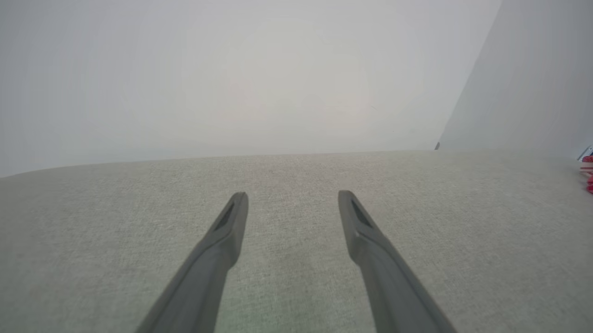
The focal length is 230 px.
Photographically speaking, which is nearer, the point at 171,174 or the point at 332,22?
the point at 171,174

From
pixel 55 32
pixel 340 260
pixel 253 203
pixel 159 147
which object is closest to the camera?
pixel 340 260

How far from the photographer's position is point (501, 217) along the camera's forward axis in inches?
8.61

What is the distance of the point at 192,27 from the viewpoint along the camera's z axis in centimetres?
37.7

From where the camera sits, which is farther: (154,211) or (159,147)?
(159,147)

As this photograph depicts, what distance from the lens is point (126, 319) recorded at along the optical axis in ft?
0.467

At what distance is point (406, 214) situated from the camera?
0.221 meters

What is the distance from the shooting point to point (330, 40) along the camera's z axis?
1.487 ft

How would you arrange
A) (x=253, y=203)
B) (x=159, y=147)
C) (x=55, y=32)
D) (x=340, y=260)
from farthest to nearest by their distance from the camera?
(x=159, y=147) → (x=55, y=32) → (x=253, y=203) → (x=340, y=260)

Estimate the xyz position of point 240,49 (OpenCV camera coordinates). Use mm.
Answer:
(-100, -204, 418)

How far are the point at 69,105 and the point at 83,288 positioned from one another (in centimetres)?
38.6

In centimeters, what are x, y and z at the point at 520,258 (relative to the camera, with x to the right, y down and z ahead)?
(19.0, 8.4, 18.1)

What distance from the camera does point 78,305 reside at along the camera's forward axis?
0.487 feet

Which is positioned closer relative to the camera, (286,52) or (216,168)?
(216,168)

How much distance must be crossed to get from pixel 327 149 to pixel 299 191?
35.7cm

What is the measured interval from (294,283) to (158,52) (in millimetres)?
423

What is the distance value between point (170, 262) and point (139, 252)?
3.2cm

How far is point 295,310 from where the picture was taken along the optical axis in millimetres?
150

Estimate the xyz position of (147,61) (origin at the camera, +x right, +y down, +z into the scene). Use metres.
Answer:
(-0.255, -0.171, 0.385)

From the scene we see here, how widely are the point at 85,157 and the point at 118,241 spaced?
370 mm

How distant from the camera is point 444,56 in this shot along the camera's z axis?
50.2cm

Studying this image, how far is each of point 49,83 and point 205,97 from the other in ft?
0.827

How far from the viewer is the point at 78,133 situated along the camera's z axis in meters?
0.415
